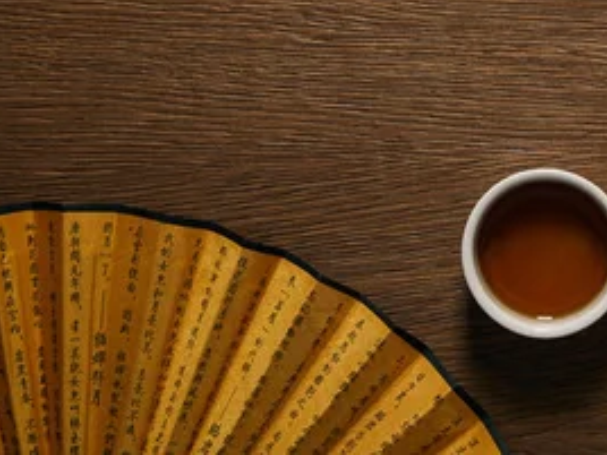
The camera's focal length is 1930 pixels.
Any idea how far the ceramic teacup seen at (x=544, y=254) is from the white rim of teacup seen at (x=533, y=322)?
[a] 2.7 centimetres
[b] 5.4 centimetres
a
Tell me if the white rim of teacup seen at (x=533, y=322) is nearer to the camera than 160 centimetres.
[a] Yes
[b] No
a
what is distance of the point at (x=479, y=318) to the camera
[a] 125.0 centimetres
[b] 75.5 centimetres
b
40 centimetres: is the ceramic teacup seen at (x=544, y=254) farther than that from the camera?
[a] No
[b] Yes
b
